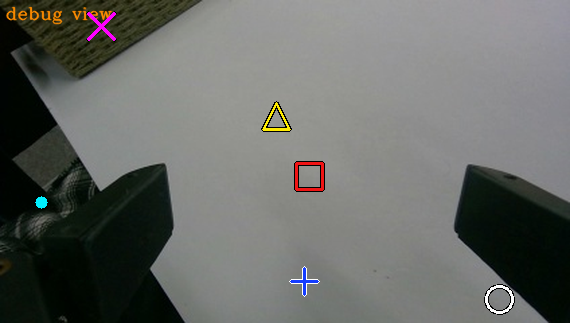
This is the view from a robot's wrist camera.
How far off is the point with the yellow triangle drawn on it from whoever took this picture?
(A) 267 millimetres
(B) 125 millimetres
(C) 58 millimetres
A
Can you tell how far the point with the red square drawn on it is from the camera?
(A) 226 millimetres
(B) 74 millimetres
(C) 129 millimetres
A
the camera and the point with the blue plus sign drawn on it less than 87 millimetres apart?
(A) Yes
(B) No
B
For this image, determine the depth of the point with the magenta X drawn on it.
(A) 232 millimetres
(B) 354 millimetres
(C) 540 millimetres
B
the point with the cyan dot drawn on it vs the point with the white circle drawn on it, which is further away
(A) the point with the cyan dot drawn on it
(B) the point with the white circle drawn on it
A
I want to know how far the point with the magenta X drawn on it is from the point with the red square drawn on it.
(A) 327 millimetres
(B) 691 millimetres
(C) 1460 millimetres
A
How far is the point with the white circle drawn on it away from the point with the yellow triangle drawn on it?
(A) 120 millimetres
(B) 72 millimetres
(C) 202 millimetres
C
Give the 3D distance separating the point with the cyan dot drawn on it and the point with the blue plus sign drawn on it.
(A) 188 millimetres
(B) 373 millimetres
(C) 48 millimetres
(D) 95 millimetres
B
